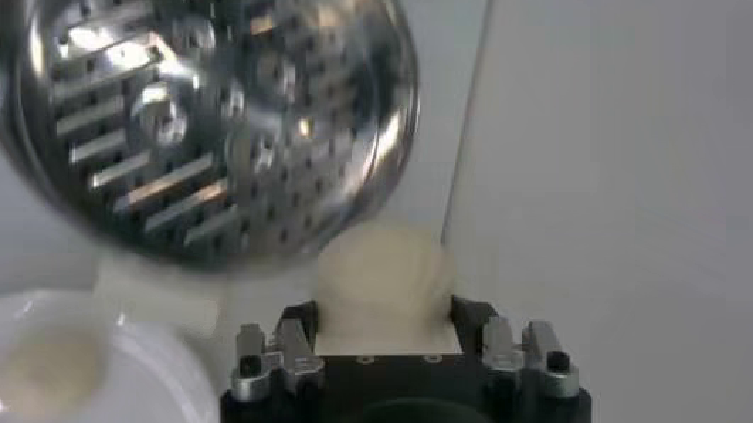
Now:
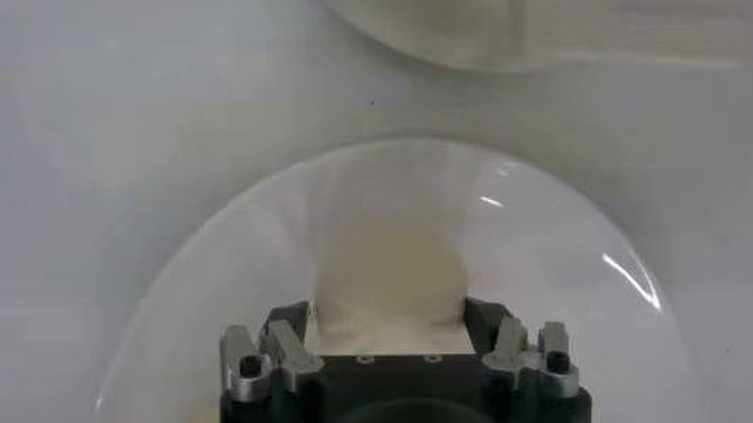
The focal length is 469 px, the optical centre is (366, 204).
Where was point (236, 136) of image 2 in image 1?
[8, 237]
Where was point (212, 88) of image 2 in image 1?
[3, 206]
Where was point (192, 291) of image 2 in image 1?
out of view
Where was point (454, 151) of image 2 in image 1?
[130, 277]
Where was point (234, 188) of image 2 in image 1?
out of view
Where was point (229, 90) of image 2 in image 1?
[14, 209]
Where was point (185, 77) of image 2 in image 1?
out of view
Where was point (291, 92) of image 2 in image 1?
[53, 220]
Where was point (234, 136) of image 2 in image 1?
[7, 236]
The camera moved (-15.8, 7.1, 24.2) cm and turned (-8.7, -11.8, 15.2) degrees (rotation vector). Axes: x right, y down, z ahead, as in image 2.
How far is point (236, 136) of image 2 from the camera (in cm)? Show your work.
In image 1: (8, 237)
Lens distortion: small
With the camera's turn undone = (8, 237) rotated by (8.7, 11.8, -15.2) degrees = (153, 236)
Disparity in y = 236 − 136 = 100 px
Pixels from centre = 236 − 204 = 32 px
Depth = (focal length × move down − pixels from centre × move ahead) / disparity = (469 × 7.1 − 32 × 24.2) / 100 = (3329.9 − 774.4) / 100 = 2555.5 / 100 = 25.6 cm
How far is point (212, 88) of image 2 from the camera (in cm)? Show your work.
In image 1: (3, 206)
Lens distortion: small
With the camera's turn undone = (3, 206) rotated by (8.7, 11.8, -15.2) degrees = (140, 211)
Disparity in y = 211 − 88 = 123 px
Pixels from centre = 211 − 204 = 7 px
Depth = (focal length × move down − pixels from centre × move ahead) / disparity = (469 × 7.1 − 7 × 24.2) / 123 = (3329.9 − 169.4) / 123 = 3160.5 / 123 = 25.7 cm
